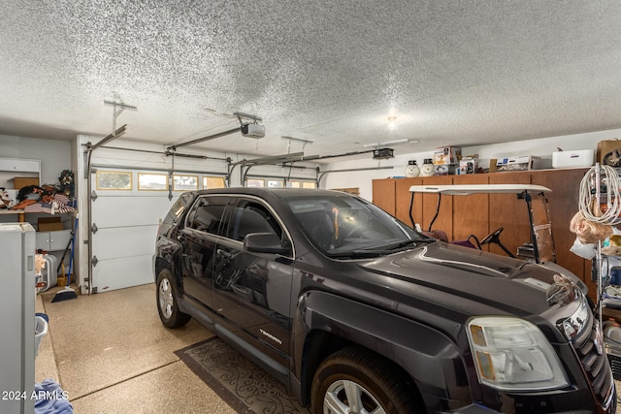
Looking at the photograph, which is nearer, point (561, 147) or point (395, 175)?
point (561, 147)

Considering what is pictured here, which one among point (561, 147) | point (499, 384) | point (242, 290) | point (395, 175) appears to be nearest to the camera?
point (499, 384)

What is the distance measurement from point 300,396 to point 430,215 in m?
5.17

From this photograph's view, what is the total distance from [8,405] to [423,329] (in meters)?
1.57

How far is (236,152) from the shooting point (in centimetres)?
709

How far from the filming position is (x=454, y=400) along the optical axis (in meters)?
1.09

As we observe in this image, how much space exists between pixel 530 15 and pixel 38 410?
3.43m

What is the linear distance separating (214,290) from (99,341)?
189 cm

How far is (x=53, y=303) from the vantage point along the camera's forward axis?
4445 mm

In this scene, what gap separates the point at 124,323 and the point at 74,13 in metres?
3.45

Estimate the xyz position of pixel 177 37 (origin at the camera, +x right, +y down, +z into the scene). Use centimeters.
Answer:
(-94, -120, 198)

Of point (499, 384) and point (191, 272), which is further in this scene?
point (191, 272)

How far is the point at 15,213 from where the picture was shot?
4.84m

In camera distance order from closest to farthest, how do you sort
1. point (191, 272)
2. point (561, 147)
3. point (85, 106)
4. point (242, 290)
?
point (242, 290) → point (191, 272) → point (85, 106) → point (561, 147)

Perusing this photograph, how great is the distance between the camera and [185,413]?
2.03 metres

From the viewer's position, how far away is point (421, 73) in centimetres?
258

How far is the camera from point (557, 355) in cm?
112

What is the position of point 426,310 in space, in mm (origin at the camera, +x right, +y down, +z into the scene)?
(501, 448, 1217)

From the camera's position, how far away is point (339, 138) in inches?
211

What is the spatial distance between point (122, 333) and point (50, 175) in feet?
13.0

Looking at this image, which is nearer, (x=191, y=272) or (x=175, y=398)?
(x=175, y=398)

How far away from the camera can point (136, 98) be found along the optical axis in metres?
3.23

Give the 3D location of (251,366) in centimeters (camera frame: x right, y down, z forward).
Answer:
(-54, 147, 260)
